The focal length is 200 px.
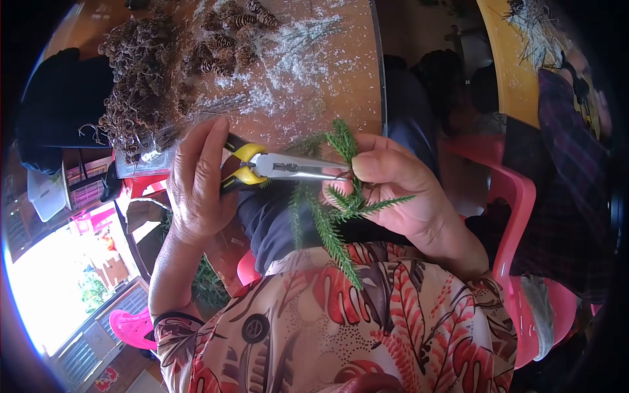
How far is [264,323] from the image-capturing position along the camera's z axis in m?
0.194

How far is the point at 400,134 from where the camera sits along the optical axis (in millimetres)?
329

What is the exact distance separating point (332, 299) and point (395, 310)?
70mm

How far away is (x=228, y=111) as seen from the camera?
0.271 metres

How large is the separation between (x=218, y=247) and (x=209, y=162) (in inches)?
15.66

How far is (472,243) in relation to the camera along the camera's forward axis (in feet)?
0.624

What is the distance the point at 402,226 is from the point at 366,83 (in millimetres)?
177

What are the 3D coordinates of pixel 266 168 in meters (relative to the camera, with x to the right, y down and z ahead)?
(-0.033, -0.025, 0.143)

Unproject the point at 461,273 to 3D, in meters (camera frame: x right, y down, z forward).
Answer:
(0.192, 0.092, 0.194)

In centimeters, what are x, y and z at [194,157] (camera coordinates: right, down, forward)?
(-9.4, -3.6, 14.0)

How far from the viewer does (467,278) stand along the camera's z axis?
0.195 metres

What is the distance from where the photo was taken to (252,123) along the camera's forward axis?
0.269 m

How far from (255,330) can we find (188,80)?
411mm

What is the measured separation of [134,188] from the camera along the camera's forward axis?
0.546 m

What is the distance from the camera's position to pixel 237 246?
1.741 feet

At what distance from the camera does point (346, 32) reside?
0.193 m
